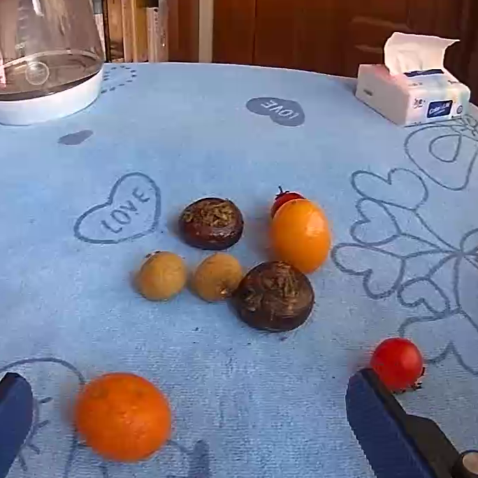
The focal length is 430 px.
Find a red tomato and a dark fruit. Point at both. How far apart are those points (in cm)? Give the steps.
Red tomato: at (397, 361), depth: about 18.7 cm
Dark fruit: at (272, 298), depth: about 22.2 cm
Gap across the image: about 6.4 cm
Depth gap = 22.2 - 18.7 = 3.5 cm
Distance = sqrt(gap across the image^2 + depth gap^2) = sqrt(6.4^2 + 3.5^2) = 7.3 cm
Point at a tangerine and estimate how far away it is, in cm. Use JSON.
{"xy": [121, 414], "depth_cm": 15.9}
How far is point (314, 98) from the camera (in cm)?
47.2
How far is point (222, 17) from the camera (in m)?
1.165
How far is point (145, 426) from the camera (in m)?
0.160
